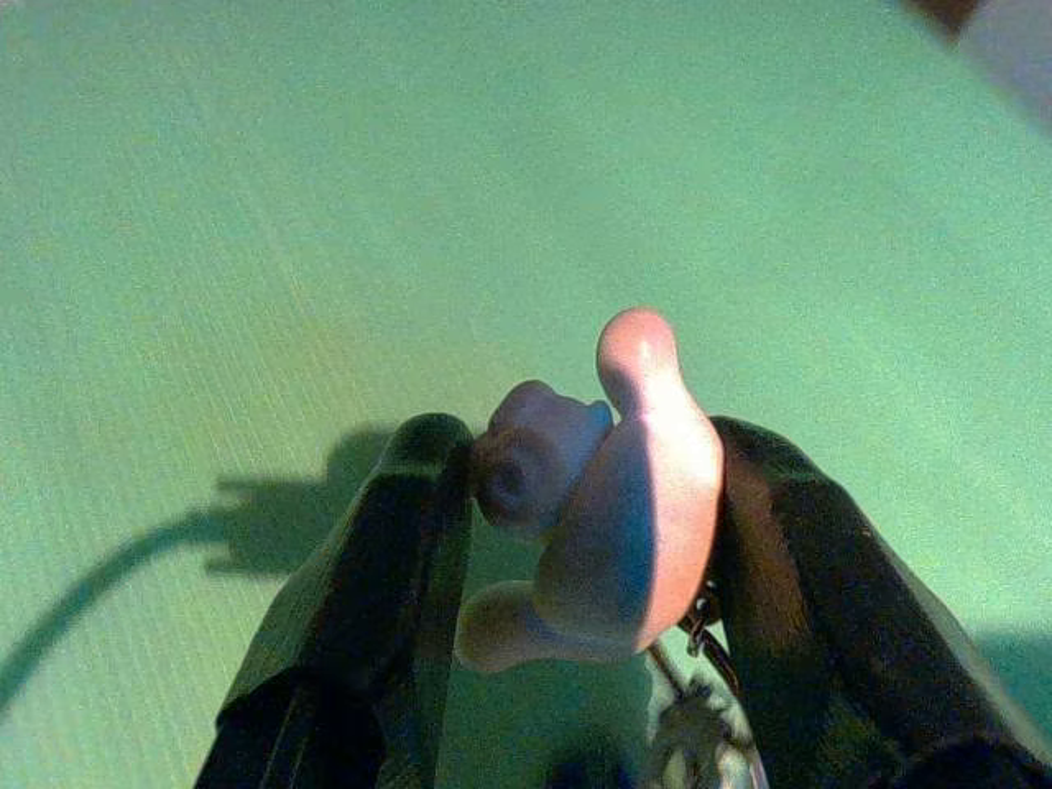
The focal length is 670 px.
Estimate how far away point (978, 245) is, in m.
0.22
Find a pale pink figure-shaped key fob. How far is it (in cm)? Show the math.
Pixel: (618, 502)
Edges: (580, 659), (609, 322)
Apparent size = √((609 - 580)² + (659 - 322)²) = 338 px
True size ≈ 4.5 cm
Depth = focal length · true size / apparent size = 670 · 4.5 / 338 = 8.9 cm
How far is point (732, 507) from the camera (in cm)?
8.2
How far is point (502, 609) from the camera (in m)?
0.09
